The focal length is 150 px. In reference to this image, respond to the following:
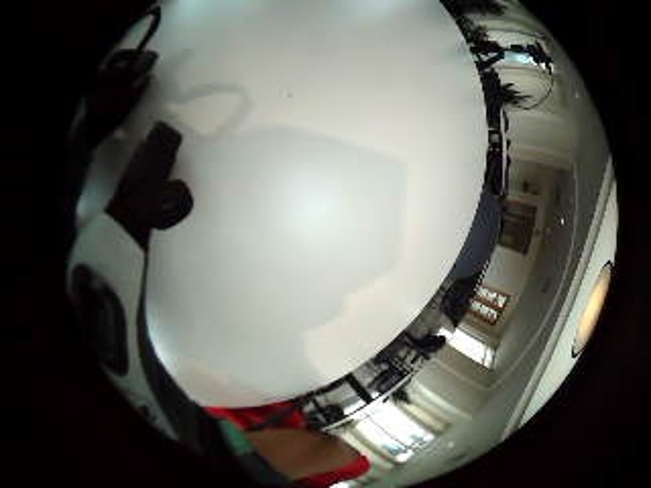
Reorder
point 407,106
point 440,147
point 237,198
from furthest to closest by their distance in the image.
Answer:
point 440,147
point 407,106
point 237,198

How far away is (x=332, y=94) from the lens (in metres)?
0.064

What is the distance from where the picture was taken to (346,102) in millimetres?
70

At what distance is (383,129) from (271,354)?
0.605ft

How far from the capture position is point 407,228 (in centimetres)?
12.7

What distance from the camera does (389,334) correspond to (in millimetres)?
175

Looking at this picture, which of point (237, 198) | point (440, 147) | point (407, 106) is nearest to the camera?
point (237, 198)

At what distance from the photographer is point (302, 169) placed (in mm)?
73

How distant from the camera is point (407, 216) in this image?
4.83 inches

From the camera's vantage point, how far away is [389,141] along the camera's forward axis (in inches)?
3.63

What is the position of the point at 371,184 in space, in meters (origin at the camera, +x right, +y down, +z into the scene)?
(0.026, -0.033, 0.095)

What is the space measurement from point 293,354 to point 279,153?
0.144 metres

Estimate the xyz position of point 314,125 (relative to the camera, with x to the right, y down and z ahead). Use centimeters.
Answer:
(-0.8, -5.7, 6.8)

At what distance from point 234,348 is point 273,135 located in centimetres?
13.7

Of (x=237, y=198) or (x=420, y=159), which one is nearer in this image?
(x=237, y=198)

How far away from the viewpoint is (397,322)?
6.89 inches

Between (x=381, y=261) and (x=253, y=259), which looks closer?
(x=253, y=259)

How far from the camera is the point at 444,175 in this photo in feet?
0.456

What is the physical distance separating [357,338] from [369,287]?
6.4cm

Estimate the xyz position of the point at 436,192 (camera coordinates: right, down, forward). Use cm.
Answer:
(11.1, -4.5, 13.8)

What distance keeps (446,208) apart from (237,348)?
0.252 meters

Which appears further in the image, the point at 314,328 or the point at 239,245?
the point at 314,328

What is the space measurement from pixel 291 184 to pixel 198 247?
5.7 cm
